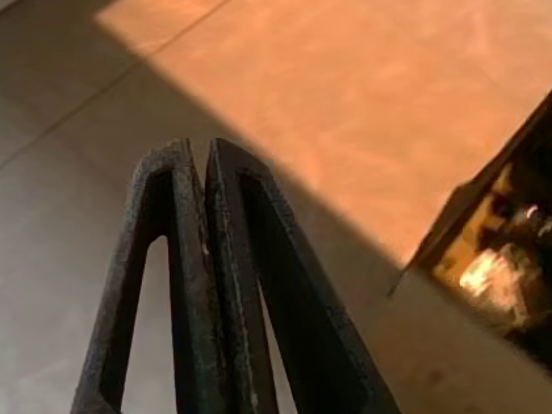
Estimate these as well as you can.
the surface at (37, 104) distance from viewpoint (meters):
1.2
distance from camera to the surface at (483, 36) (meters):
1.5
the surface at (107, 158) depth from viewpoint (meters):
1.2
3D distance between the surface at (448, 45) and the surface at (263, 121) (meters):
0.4
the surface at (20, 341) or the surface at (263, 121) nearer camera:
surface at (20, 341)
